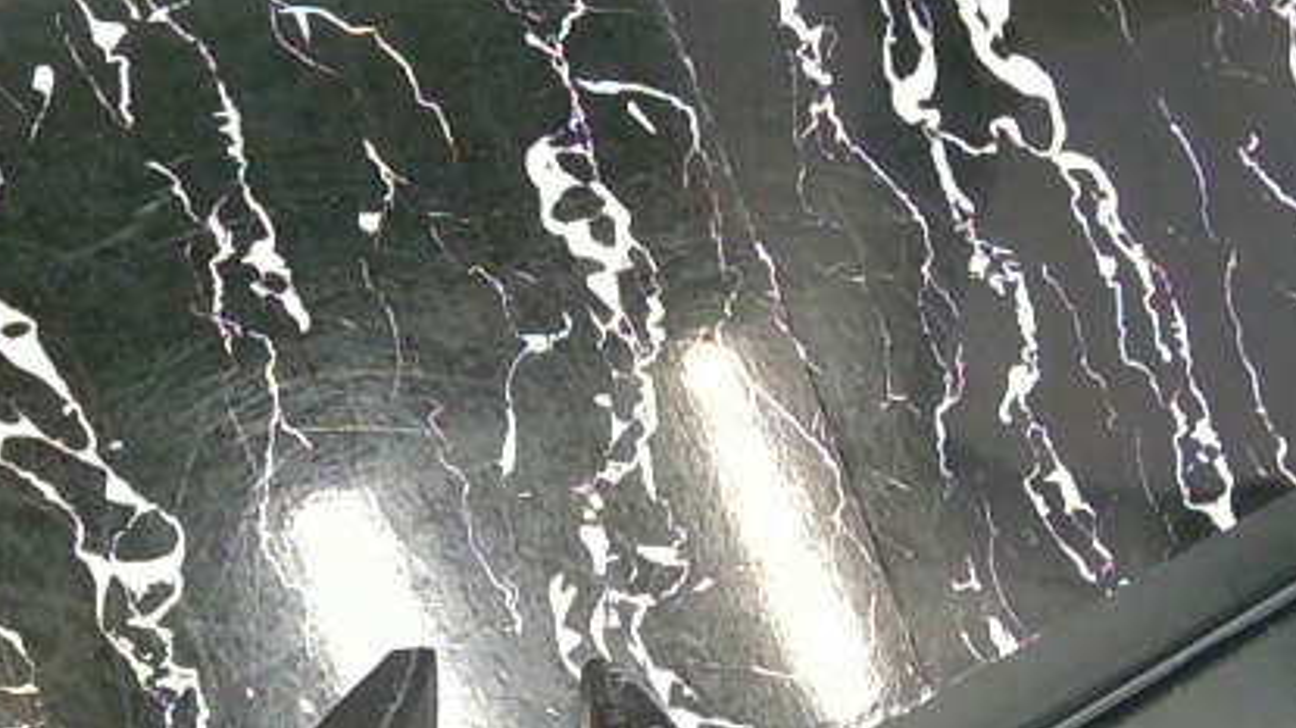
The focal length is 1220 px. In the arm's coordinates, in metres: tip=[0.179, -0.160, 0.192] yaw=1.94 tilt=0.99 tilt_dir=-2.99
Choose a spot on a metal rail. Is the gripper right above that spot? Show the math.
Metal rail: pixel (1266, 607)
Where the gripper would land: (292, 652)
Error right in the picture ≈ 0.346 m
Error up in the picture ≈ 0.018 m
Picture right, in the arm's axes = (cos(yaw), sin(yaw)) = (cos(1.94), sin(1.94)) = (-0.361, 0.933)
Picture up, in the arm's axes = (-sin(yaw), cos(yaw)) = (-0.933, -0.361)
Move = error right * picture right + error up * picture up = 0.346 * (-0.361, 0.933) + 0.018 * (-0.933, -0.361) = (-0.142, 0.316) m
Goal = tip + move = (0.179, -0.160) + (-0.142, 0.316) = (0.037, 0.156) m
Distance to move = sqrt((-0.142)^2 + 0.316^2) = 0.346 m
Lined up (within 0.02 m)? 0.346 >= 0.02, so no
